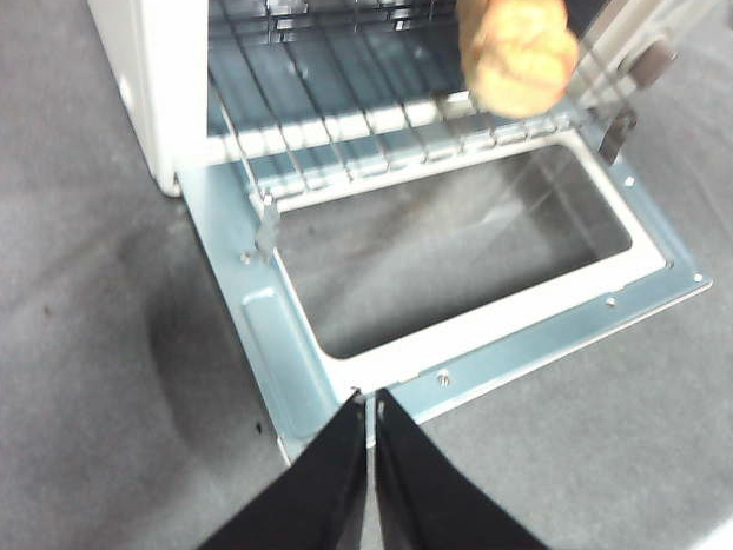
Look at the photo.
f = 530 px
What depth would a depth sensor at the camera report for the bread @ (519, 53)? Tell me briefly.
The camera is 295 mm from the bread @ (519, 53).

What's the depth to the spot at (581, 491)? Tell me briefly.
That's 303 mm.

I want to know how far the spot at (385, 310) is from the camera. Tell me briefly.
That's 322 mm.

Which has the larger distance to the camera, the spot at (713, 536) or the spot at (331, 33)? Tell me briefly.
Probably the spot at (331, 33).

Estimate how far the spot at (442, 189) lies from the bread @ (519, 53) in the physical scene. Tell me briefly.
107 mm

